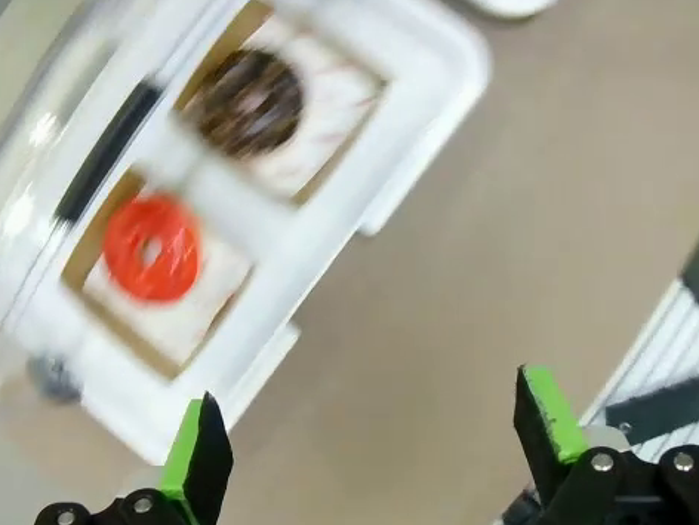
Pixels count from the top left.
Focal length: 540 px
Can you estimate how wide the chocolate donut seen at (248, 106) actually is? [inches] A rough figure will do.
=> 4in.
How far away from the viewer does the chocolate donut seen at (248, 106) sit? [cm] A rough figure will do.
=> 43cm.
